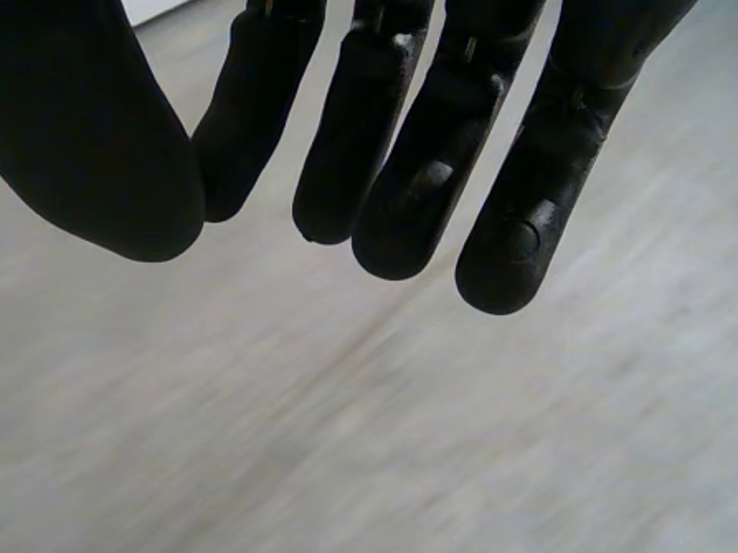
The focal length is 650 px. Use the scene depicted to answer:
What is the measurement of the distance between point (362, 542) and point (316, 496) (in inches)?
2.08

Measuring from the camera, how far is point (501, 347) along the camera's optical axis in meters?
0.662

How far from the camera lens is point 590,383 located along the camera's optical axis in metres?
0.651

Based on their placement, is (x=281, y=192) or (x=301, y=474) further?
(x=281, y=192)

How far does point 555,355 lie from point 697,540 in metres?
0.196

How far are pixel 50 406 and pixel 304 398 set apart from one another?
0.754ft

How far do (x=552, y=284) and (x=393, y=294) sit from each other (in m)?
0.175

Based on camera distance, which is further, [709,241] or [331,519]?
[709,241]

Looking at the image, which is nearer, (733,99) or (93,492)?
(93,492)

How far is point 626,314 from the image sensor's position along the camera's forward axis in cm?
71.0

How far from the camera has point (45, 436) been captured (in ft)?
1.762

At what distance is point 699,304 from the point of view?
0.734 m

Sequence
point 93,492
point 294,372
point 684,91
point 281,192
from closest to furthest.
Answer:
point 93,492, point 294,372, point 281,192, point 684,91

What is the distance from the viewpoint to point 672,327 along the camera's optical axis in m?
0.708

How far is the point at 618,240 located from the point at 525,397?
0.253 m

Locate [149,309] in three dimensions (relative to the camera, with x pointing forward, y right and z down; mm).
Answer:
(632, -219, 33)

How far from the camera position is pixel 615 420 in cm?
63.0

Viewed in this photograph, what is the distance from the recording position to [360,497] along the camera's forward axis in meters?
0.547

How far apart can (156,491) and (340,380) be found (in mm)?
193

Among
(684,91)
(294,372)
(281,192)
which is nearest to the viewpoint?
(294,372)

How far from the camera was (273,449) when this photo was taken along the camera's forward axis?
562mm

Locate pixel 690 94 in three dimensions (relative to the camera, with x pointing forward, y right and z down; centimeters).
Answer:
(97.6, 45.3, -25.7)

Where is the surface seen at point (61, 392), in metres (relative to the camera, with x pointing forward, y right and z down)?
(0.564, -0.280, 0.105)
